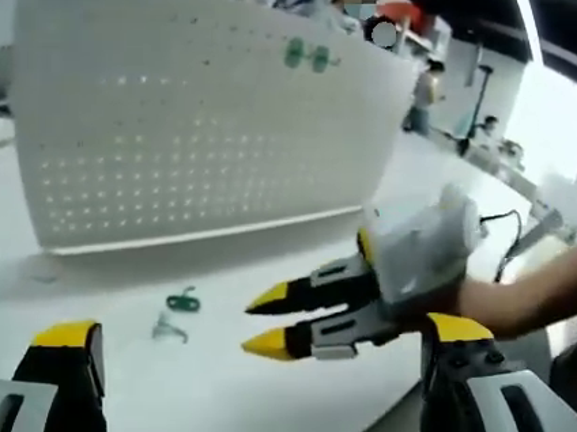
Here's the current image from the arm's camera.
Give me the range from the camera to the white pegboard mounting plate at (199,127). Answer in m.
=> 0.358m.
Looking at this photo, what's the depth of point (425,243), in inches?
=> 5.8in.
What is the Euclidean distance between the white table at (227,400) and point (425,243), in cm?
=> 25.6cm.
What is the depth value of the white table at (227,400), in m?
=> 0.263m.
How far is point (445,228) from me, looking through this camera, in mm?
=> 139mm.
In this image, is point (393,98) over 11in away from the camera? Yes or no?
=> Yes.
